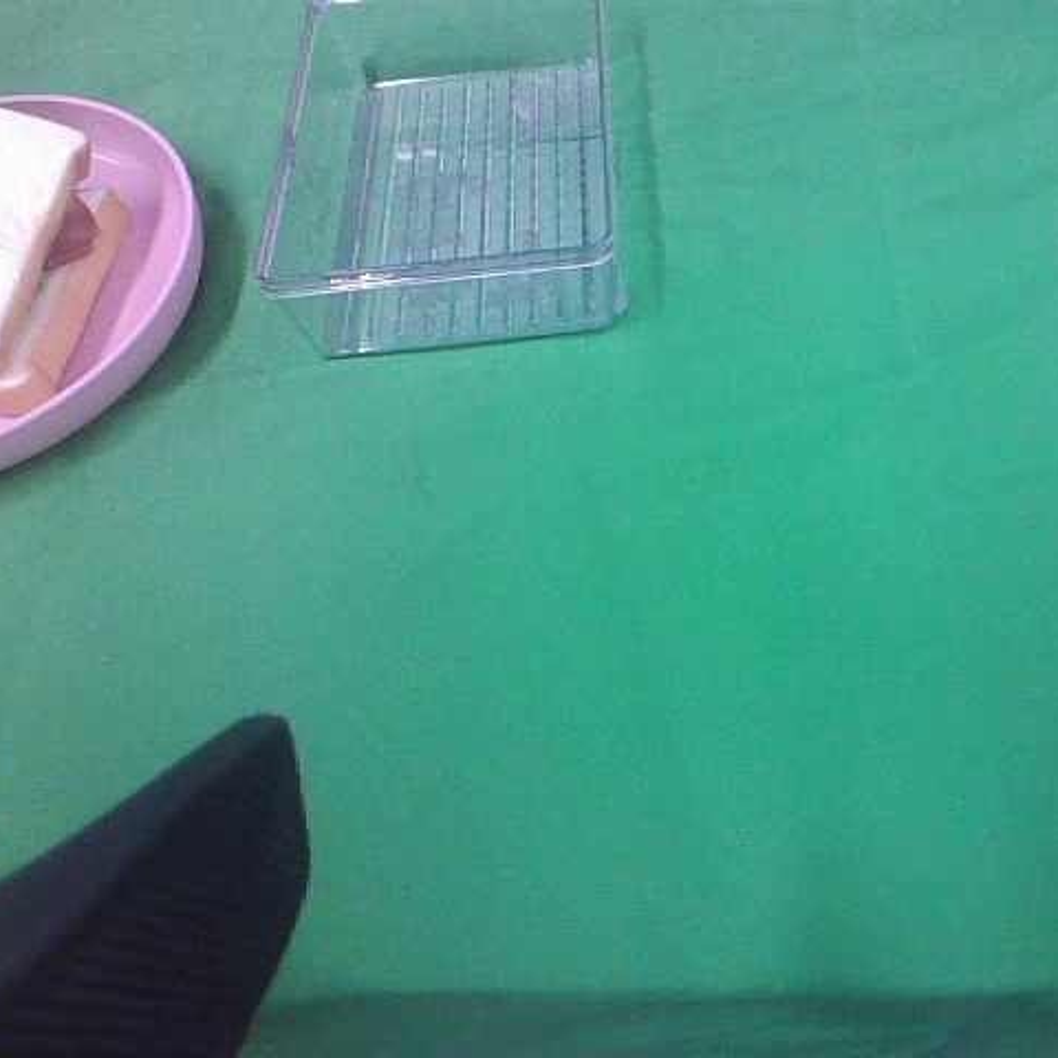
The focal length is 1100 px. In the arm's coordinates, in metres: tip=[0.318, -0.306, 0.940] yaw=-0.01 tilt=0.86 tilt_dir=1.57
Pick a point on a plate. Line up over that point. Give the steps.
Plate: at (146, 296)
Spot straight below the gripper: (674, 964)
Offset right in the image ≈ -0.217 m
Offset up in the image ≈ 0.257 m
Image right, in the arm's axes = (cos(yaw), sin(yaw)) = (cos(-0.01), sin(-0.01)) = (1.000, -0.010)
Image up, in the arm's axes = (-sin(yaw), cos(yaw)) = (0.010, 1.000)
Move = offset right × image right + offset up × image up = -0.217 × (1.000, -0.010) + 0.257 × (0.010, 1.000) = (-0.214, 0.259) m
New position = tip + move = (0.318, -0.306) + (-0.214, 0.259) = (0.104, -0.047) m
Length of the move = √((-0.214)² + 0.259²) = 0.336 m
Lined up already (within 0.02 m)? 0.336 ≥ 0.02, so no
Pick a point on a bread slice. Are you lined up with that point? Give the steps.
Bread slice: at (69, 292)
Spot straight below the gripper: (674, 964)
Offset right in the image ≈ -0.240 m
Offset up in the image ≈ 0.250 m
Image right, in the arm's axes = (cos(yaw), sin(yaw)) = (cos(-0.01), sin(-0.01)) = (1.000, -0.010)
Image up, in the arm's axes = (-sin(yaw), cos(yaw)) = (0.010, 1.000)
Move = offset right × image right + offset up × image up = -0.240 × (1.000, -0.010) + 0.250 × (0.010, 1.000) = (-0.237, 0.252) m
New position = tip + move = (0.318, -0.306) + (-0.237, 0.252) = (0.081, -0.054) m
Length of the move = √((-0.237)² + 0.252²) = 0.346 m
Lined up (within 0.02 m)? 0.346 ≥ 0.02, so no
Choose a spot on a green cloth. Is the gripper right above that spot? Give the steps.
Green cloth: at (695, 640)
Spot straight below the gripper: (674, 964)
Offset right in the image ≈ 0.007 m
Offset up in the image ≈ 0.097 m
Image right, in the arm's axes = (cos(yaw), sin(yaw)) = (cos(-0.01), sin(-0.01)) = (1.000, -0.010)
Image up, in the arm's axes = (-sin(yaw), cos(yaw)) = (0.010, 1.000)
Move = offset right × image right + offset up × image up = 0.007 × (1.000, -0.010) + 0.097 × (0.010, 1.000) = (0.008, 0.097) m
New position = tip + move = (0.318, -0.306) + (0.008, 0.097) = (0.326, -0.209) m
Length of the move = √(0.008² + 0.097²) = 0.097 m
Lined up (within 0.02 m)? 0.097 ≥ 0.02, so no
